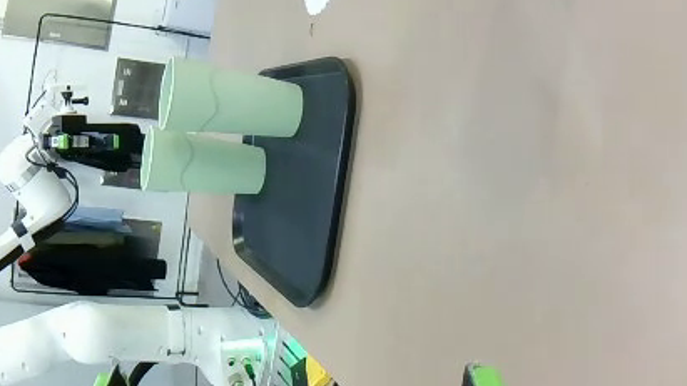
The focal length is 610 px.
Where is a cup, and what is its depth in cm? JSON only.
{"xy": [189, 164], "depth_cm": 76.4}
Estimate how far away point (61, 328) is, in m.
1.02
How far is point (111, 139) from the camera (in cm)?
103.6
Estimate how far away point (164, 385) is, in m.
4.55
